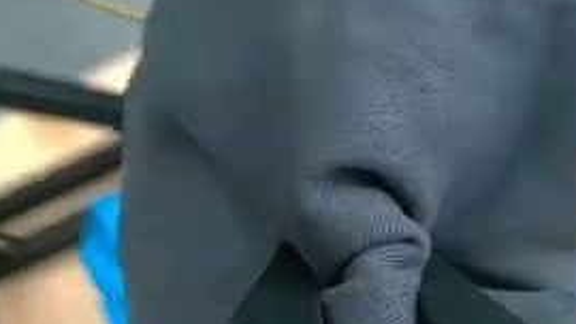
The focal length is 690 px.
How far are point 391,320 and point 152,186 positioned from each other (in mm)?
65

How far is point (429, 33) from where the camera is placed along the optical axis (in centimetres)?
10.4

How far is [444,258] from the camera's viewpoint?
107 millimetres

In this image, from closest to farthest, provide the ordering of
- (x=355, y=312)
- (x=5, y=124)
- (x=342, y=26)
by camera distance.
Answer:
(x=355, y=312) < (x=342, y=26) < (x=5, y=124)

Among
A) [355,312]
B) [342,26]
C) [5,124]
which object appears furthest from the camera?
[5,124]

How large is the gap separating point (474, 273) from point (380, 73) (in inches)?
1.40

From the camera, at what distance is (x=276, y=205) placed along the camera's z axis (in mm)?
100

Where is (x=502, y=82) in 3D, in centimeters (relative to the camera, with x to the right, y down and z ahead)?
(3.4, -1.3, 10.8)

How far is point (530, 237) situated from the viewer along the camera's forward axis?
11.2cm

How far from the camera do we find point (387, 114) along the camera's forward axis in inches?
3.81

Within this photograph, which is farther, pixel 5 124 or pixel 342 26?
pixel 5 124

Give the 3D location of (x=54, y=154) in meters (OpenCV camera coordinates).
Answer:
(-0.198, -0.006, 0.595)

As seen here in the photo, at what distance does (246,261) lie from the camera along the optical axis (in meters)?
0.111

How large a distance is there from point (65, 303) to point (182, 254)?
0.409 metres

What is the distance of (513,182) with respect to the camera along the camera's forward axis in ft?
0.364

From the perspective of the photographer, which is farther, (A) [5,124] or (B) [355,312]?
(A) [5,124]

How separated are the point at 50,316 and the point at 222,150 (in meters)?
0.427

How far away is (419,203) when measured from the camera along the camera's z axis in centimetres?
9.4

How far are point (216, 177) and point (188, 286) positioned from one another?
21 mm

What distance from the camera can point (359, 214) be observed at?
0.089 m

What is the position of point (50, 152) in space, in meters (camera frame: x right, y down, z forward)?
(-0.203, -0.008, 0.601)

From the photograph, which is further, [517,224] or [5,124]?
[5,124]

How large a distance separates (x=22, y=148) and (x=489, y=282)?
57.1cm
